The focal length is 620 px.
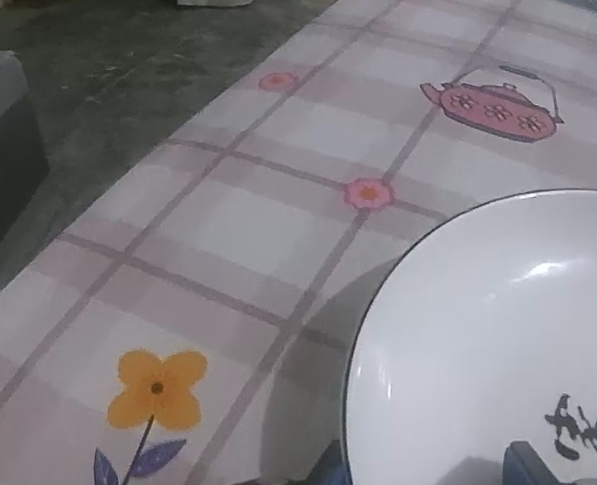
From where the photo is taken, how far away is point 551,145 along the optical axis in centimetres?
29.0

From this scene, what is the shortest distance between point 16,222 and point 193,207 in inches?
18.15

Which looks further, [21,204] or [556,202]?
[21,204]

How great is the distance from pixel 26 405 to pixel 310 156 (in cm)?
16.3

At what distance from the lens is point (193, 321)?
214 mm

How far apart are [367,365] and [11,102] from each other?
567 millimetres

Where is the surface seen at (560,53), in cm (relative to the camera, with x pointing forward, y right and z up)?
(36.5, 16.4, 12.8)

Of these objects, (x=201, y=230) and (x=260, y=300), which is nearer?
(x=260, y=300)

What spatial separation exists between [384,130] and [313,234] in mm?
81

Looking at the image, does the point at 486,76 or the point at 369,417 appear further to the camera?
the point at 486,76

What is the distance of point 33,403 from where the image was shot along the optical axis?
7.47 inches

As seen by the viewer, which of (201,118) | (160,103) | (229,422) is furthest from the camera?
(160,103)

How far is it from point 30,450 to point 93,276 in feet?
0.246

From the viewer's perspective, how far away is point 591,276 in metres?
0.190

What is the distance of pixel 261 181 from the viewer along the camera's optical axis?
27.1 cm

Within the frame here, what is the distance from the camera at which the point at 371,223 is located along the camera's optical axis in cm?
24.9

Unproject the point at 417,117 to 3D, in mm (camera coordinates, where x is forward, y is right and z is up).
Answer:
(305, 58, 63)

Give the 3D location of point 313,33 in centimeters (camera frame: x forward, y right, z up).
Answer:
(38.2, 0.6, 13.3)

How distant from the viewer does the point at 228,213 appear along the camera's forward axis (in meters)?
0.256

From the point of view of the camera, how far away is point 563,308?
185 millimetres

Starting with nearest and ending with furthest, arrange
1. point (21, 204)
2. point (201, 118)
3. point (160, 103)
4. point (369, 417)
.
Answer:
point (369, 417) < point (201, 118) < point (21, 204) < point (160, 103)

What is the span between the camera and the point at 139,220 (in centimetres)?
25.5

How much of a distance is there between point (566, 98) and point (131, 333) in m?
0.264
